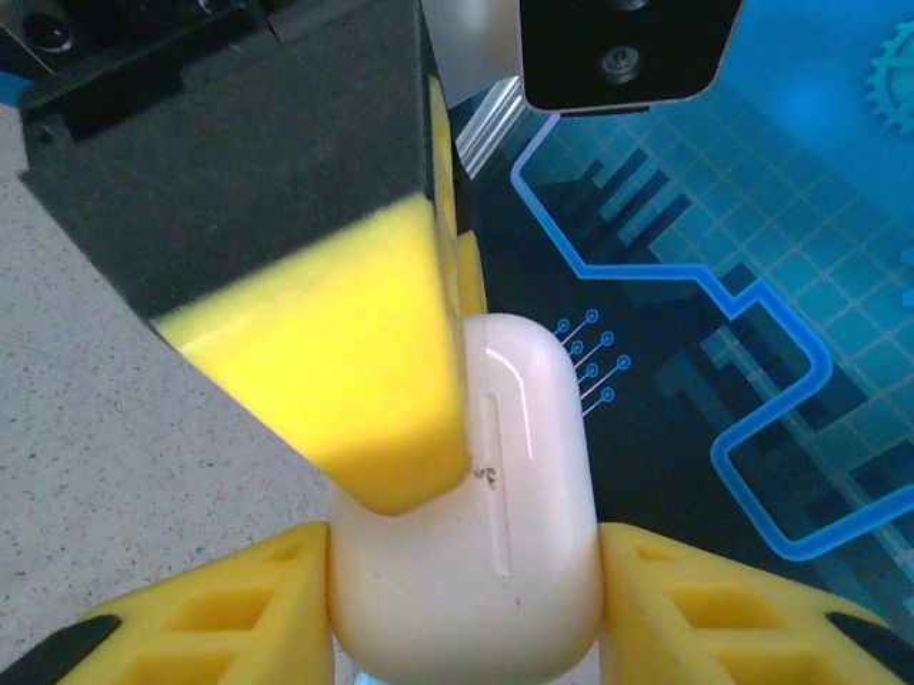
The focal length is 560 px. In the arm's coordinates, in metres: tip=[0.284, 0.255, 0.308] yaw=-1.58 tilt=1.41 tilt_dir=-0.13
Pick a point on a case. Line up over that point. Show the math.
Case: at (521, 530)
Going straight down, the gripper lands at: (467, 555)
Offset right in the image ≈ -0.001 m
Offset up in the image ≈ -0.004 m
Image right, in the arm's axes = (cos(yaw), sin(yaw)) = (cos(-1.58), sin(-1.58)) = (-0.009, -1.000)
Image up, in the arm's axes = (-sin(yaw), cos(yaw)) = (1.000, -0.009)
Move = offset right * image right + offset up * image up = -0.001 * (-0.009, -1.000) + (-0.004) * (1.000, -0.009) = (-0.004, 0.001) m
New position = tip + move = (0.284, 0.255) + (-0.004, 0.001) = (0.280, 0.256) m
Length of the move = sqrt((-0.004)^2 + 0.001^2) = 0.004 m
Lined up already (within 0.02 m)? 0.004 < 0.02, so yes
